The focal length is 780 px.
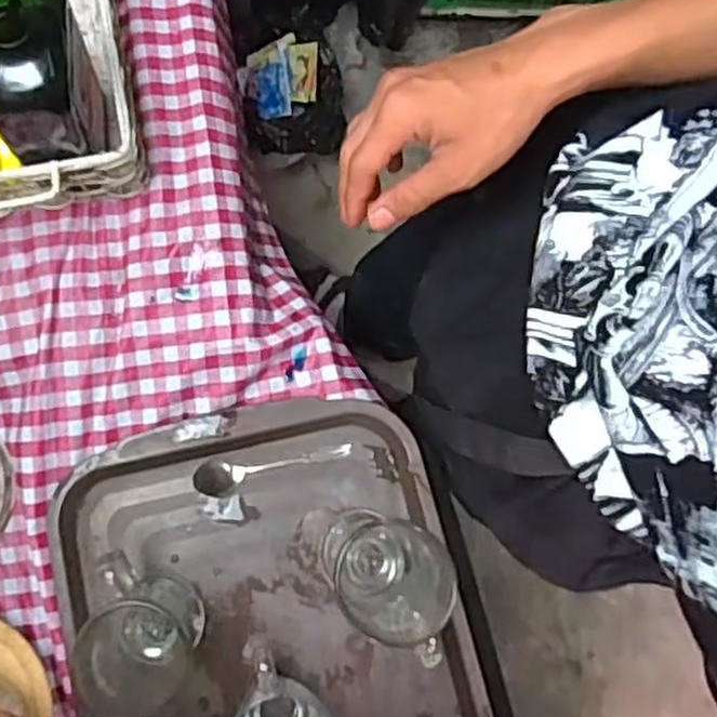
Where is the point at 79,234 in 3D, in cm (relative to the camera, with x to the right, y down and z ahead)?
(-23.3, -10.4, 60.8)

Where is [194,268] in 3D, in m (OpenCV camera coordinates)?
(-0.137, -0.075, 0.618)

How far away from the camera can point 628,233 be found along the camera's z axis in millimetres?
417

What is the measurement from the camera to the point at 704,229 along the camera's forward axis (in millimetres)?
329

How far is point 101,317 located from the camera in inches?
23.93

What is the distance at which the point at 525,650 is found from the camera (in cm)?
132.6

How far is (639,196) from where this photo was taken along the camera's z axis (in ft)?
1.371

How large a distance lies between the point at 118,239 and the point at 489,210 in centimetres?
30.8

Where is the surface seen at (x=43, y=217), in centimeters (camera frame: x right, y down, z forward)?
(-26.1, -11.7, 60.0)

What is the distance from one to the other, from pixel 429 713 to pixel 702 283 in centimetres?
45.5

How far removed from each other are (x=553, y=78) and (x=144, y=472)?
42.1 centimetres

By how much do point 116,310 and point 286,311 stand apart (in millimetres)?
146

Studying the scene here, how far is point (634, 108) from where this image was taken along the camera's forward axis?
0.436m

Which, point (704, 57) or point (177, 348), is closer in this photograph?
point (704, 57)

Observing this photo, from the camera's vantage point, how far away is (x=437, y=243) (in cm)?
49.8

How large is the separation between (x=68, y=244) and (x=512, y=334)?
0.359 metres

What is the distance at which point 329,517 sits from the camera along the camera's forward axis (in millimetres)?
646

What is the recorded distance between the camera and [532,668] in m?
1.318

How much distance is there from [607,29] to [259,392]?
37.8 cm
